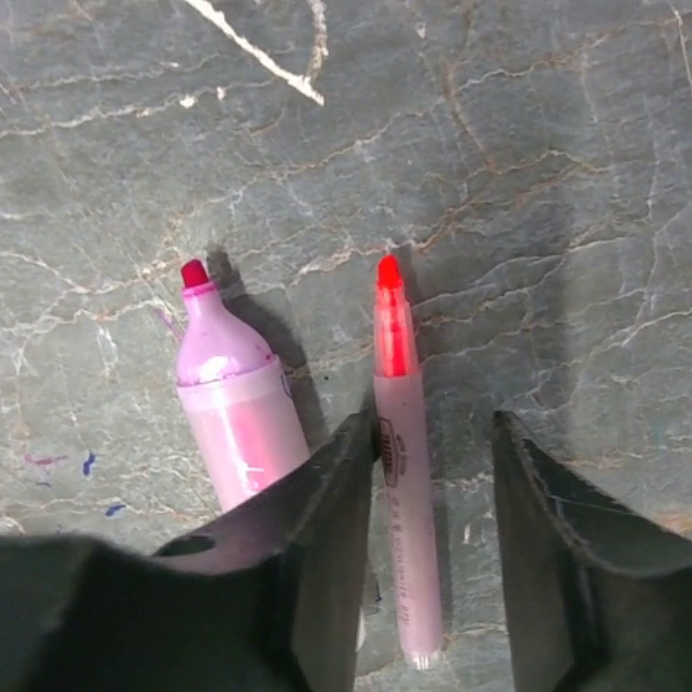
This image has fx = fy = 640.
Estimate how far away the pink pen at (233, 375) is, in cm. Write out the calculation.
Real size ≈ 2.3 cm
Edge pixels: (179, 397), (277, 359)
Size in the image = sqrt((277 - 179)^2 + (397 - 359)^2) = 105 px
Distance = focal length * real size / size in the image = 640 * 2.3 / 105 = 14.0 cm
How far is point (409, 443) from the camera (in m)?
0.146
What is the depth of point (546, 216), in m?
0.139
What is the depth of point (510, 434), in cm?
12.6
